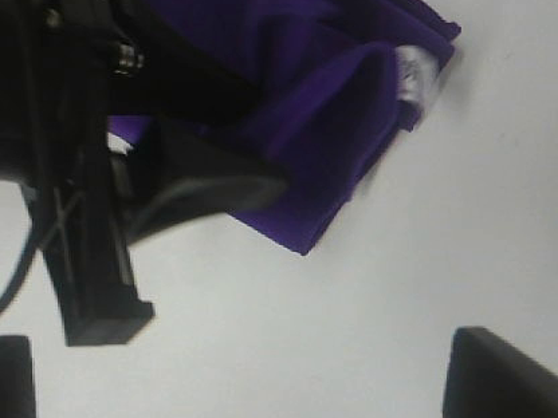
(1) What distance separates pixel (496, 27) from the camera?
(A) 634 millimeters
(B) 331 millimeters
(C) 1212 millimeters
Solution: B
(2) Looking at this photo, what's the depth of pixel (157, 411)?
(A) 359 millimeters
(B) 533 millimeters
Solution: A
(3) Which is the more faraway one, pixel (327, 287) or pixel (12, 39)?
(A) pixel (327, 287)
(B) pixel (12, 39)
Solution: A
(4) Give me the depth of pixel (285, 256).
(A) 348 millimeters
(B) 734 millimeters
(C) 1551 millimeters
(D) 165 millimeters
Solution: A
